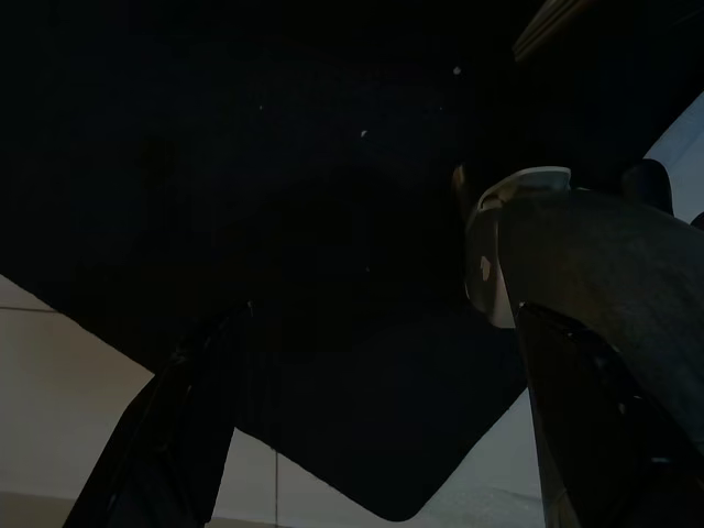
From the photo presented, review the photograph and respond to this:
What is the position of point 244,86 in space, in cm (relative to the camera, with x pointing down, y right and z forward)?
(-22.4, -14.2, 57.6)

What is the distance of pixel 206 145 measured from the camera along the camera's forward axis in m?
0.59

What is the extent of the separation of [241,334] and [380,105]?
0.52 meters

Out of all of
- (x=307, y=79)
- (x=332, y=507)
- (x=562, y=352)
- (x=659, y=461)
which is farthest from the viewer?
(x=332, y=507)

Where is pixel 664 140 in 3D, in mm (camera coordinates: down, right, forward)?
(-156, 396, 577)

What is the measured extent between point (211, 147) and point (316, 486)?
0.58 m

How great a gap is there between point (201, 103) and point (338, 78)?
0.588 ft

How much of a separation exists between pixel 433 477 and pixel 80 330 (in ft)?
2.04

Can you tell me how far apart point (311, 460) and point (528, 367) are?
69.2 cm

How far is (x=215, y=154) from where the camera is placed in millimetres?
595

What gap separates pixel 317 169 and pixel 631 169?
404mm

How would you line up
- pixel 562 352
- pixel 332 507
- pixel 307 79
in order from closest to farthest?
pixel 562 352 < pixel 307 79 < pixel 332 507

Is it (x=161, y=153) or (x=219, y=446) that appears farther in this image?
(x=161, y=153)

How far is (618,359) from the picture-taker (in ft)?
0.27

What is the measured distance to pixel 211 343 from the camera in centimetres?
8.8

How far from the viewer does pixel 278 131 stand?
583mm

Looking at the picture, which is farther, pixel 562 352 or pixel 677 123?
pixel 677 123

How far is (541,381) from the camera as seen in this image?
0.10 m

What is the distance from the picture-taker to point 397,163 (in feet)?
1.91

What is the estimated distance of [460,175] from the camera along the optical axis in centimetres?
57.0

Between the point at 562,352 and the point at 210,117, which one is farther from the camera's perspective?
the point at 210,117

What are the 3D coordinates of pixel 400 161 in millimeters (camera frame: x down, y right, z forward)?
(-129, 58, 580)

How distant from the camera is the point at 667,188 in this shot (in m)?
0.56
